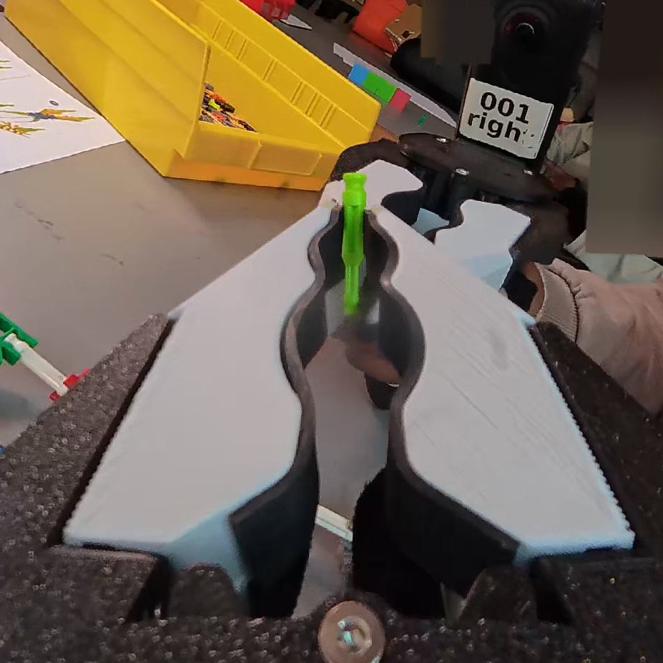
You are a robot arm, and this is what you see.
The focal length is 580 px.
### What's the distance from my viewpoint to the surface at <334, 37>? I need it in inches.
50.8 inches

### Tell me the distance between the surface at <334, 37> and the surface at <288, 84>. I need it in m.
0.853 metres

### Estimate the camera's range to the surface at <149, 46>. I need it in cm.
38.7 centimetres

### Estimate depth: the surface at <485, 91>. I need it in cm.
24.7 centimetres

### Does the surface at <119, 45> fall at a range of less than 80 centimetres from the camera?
Yes

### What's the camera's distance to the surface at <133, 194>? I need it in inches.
14.6 inches

